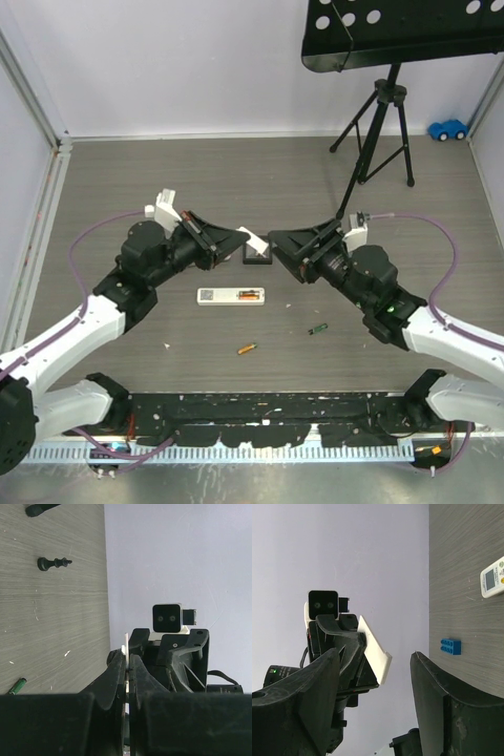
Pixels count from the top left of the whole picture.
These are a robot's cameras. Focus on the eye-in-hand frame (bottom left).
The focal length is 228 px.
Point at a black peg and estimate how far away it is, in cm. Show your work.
Pixel: (53, 562)
Edge pixels: (37, 564), (68, 564)
Apparent size = 68 - 37 = 31 px
Physical size ≈ 5.9 cm
Depth = focal length × physical size / apparent size = 228 × 5.9 / 31 = 43.4 cm
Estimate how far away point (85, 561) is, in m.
0.608
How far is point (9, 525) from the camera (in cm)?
35.4
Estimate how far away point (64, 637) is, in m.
0.508
